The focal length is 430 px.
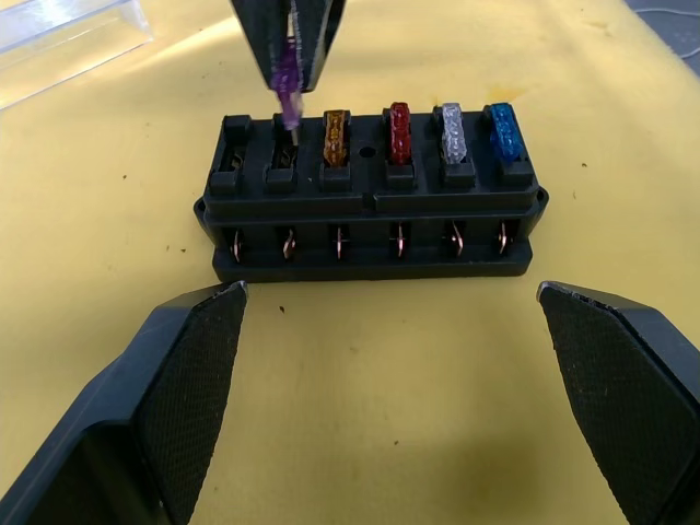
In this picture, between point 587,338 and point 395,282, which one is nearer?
point 587,338

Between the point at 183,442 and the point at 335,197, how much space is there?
69 millimetres

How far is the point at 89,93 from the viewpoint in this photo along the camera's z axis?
20.0 centimetres

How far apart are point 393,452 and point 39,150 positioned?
18.3 cm

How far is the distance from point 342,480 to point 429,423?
0.082 feet

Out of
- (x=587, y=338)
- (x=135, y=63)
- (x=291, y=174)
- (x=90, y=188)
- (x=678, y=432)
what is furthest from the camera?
(x=135, y=63)

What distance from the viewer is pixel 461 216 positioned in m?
0.117

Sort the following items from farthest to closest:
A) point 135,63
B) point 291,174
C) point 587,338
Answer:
point 135,63
point 291,174
point 587,338

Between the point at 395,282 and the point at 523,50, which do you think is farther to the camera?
the point at 523,50

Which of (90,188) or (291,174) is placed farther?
(90,188)

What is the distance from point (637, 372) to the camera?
67 millimetres

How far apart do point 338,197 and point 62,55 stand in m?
0.198

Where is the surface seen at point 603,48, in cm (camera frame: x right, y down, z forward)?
(11.8, -9.9, 19.6)

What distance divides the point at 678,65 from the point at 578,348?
0.575 feet

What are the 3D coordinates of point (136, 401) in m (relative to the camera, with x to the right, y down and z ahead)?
(-0.028, 0.018, 0.058)

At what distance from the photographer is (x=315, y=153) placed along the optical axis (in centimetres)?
12.6

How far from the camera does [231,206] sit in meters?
0.118

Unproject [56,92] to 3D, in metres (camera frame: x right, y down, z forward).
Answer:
(-0.136, -0.081, 0.202)

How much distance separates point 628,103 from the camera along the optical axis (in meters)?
0.172

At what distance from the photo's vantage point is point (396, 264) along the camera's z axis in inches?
4.90

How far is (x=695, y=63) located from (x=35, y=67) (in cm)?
30.8

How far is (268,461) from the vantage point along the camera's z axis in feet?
0.351

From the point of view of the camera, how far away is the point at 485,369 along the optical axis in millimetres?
115
